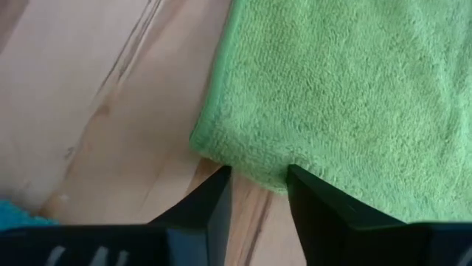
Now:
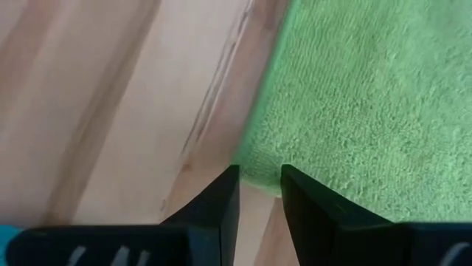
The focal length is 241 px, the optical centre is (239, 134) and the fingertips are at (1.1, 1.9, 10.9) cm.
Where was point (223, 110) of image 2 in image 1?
[151, 49]
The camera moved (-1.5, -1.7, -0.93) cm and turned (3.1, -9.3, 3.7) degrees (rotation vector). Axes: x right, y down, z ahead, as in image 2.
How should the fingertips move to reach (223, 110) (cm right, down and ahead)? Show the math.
Match in image 1: (151, 49)
Lens distortion: small
Corrected for the turn = (151, 49) rotated by (-3.1, 9.3, -3.7) degrees = (190, 71)
Parallax in y = 71 - 110 = -39 px
Pixels from centre = 71 - 134 = -63 px
Depth = (focal length * move down - pixels from centre * move ahead) / parallax = (241 * (-1.7) - (-63) * (-0.93)) / (-39) = (-409.7 - 58.59) / (-39) = -468.29 / (-39) = 12.0 cm
Right of the camera = (x - centre x) * depth / focal length = (223 - 239) * 12.0 / 241 = -0.8 cm
Down from the camera = (y - centre y) * depth / focal length = (110 - 134) * 12.0 / 241 = -1.2 cm
Offset = (right, down, depth) - fingertips = (-0.8, -1.2, 12.0) - (1.1, 1.9, 10.9) = (-1.9, -3.1, 1.1) cm
Between the fingers? no
